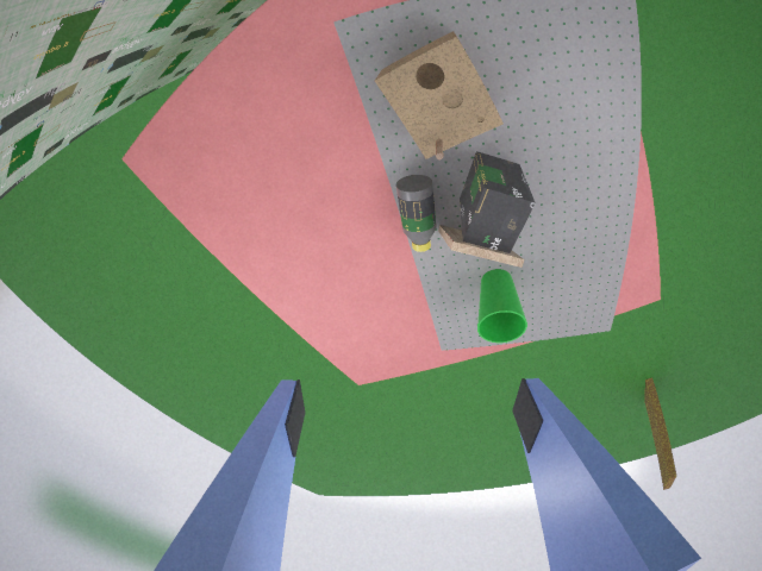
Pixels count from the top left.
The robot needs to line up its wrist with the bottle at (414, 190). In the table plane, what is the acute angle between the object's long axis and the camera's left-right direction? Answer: 81 deg.
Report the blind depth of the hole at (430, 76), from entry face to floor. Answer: 30 mm.
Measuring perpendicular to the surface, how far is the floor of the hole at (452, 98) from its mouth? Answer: 5 mm.
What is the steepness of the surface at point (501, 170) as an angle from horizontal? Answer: 90 deg.
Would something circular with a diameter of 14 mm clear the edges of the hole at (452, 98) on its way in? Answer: Yes.
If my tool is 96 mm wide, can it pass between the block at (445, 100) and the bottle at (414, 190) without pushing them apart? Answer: No.
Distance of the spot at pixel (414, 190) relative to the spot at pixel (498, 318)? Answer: 285 mm.
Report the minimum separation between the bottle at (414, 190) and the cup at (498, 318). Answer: 123 mm.
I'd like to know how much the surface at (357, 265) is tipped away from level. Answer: 0 deg.
